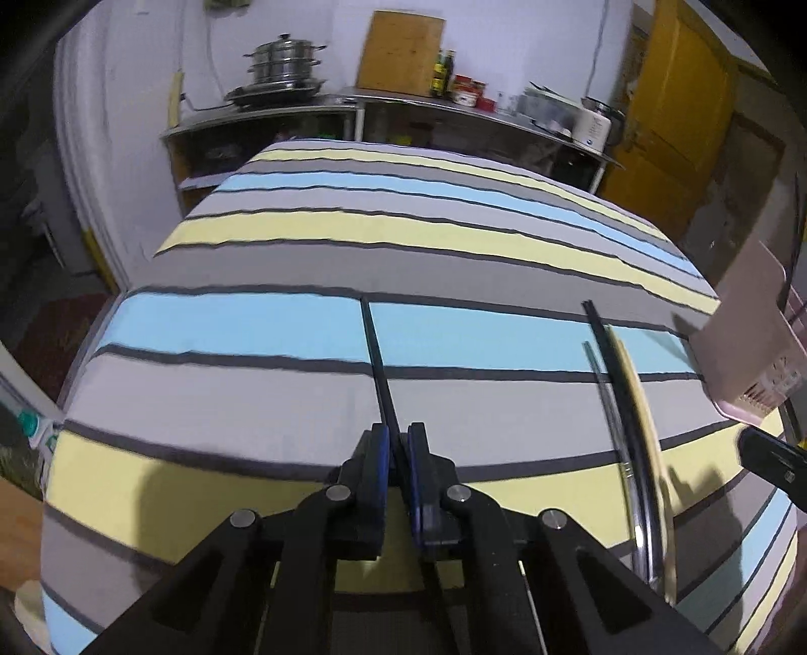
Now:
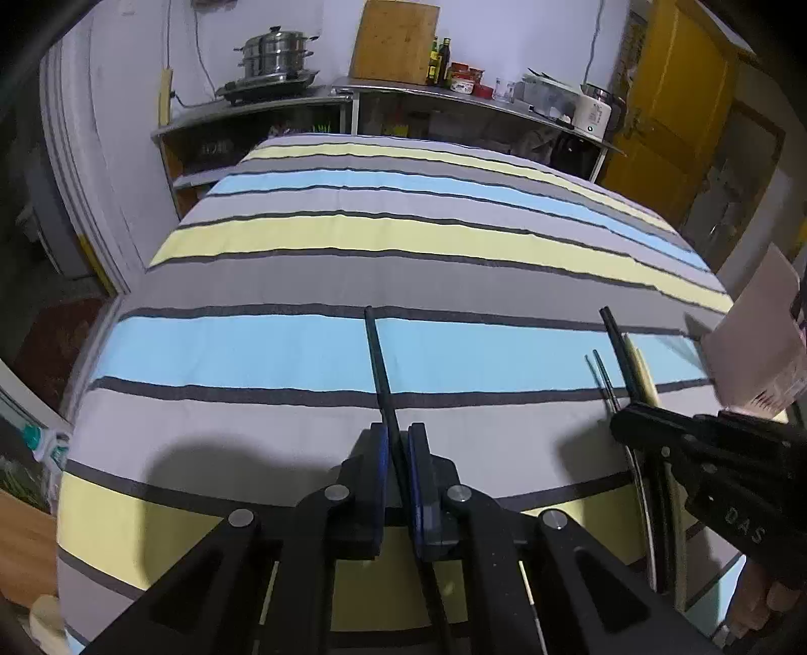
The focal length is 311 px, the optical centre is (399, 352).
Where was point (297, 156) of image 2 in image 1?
[300, 160]
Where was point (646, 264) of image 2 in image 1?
[634, 266]
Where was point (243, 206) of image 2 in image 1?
[247, 202]
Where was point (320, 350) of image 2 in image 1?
[312, 324]
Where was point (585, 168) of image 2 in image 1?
[586, 181]
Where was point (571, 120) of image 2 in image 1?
[571, 133]
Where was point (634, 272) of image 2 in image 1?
[621, 272]
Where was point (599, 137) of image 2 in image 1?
[598, 151]
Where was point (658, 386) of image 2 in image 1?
[642, 375]
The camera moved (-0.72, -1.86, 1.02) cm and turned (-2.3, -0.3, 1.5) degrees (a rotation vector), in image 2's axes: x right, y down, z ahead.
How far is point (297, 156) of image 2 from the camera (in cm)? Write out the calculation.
Match in image 1: (300, 160)
Lens distortion: too large to triangulate
Depth ≈ 29.9 cm
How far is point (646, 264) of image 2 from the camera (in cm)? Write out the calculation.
Match in image 1: (634, 266)
Lens distortion: too large to triangulate
Depth ≈ 25.8 cm
